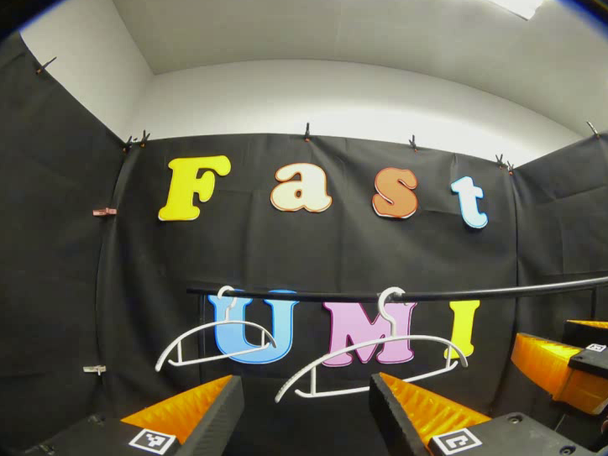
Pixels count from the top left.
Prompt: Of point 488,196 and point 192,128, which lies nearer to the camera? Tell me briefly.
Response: point 488,196

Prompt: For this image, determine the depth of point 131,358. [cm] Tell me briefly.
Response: It's roughly 77.4 centimeters from the lens.

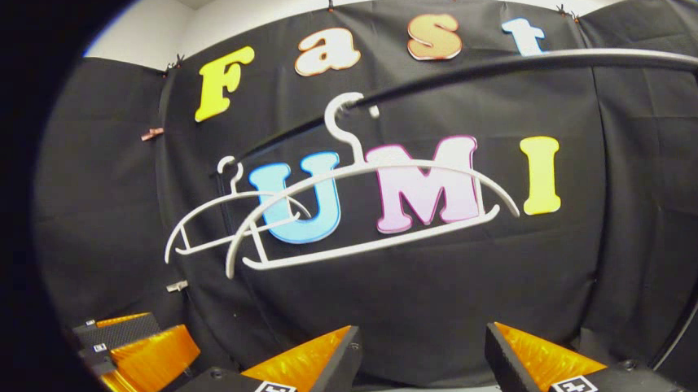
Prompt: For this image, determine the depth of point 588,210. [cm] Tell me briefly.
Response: It's roughly 65.9 centimeters from the lens.

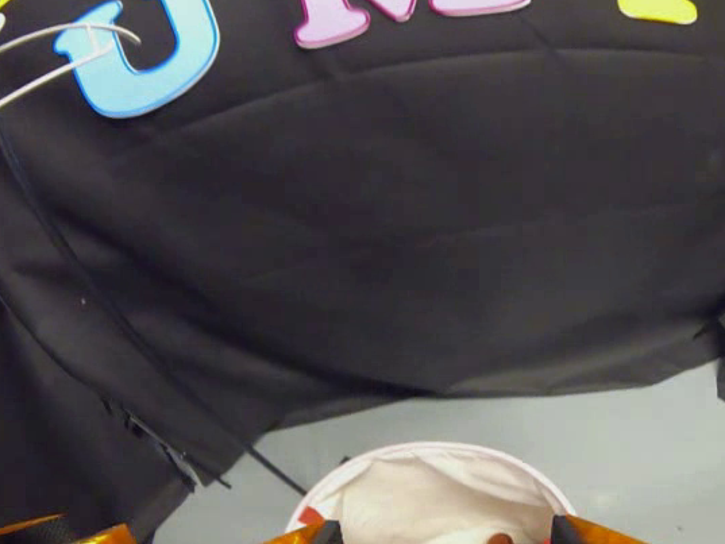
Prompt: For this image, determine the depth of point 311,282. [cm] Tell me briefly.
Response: It's roughly 82.4 centimeters from the lens.

